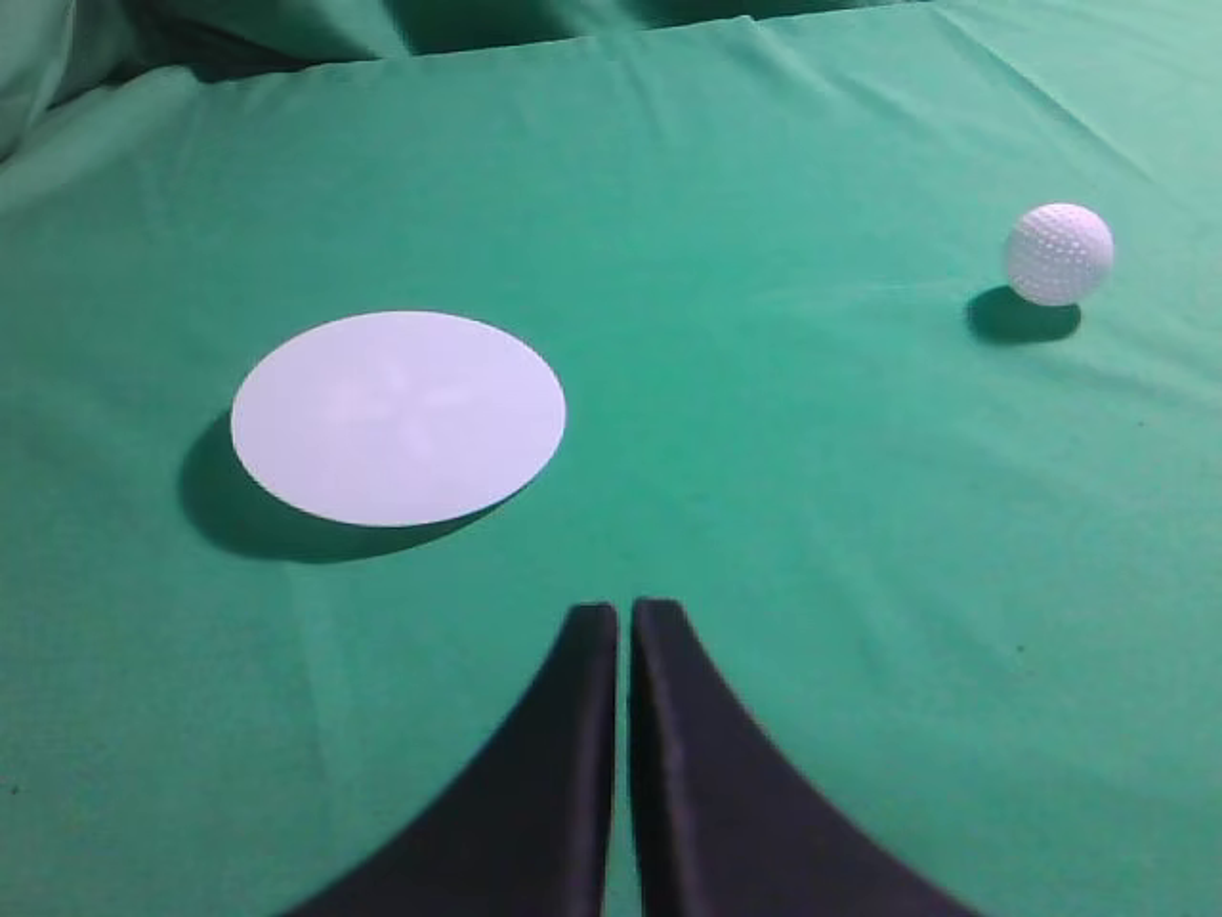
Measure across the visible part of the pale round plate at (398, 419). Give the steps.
Real size: about 11.8 cm
Edges: (231, 419), (566, 419)
Size in pixels = 566 - 231 = 335 px
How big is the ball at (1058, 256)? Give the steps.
Real size: about 4.1 cm
Edges: (1046, 308), (1072, 203)
Size in pixels = sqrt((1072 - 1046)^2 + (308 - 203)^2) = 108 px
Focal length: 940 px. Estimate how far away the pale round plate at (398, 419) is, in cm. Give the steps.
Depth = focal length * real size / size in pixels = 940 * 11.8 / 335 = 33.1 cm
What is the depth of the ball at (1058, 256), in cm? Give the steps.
Depth = focal length * real size / size in pixels = 940 * 4.1 / 108 = 35.7 cm
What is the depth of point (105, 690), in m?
0.268
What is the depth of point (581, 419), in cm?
34.8
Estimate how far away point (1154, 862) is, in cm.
21.6
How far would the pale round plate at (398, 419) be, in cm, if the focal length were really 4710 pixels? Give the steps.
Depth = focal length * real size / size in pixels = 4710 * 11.8 / 335 = 165.9 cm
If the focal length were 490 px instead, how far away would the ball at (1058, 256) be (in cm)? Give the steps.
Depth = focal length * real size / size in pixels = 490 * 4.1 / 108 = 18.6 cm
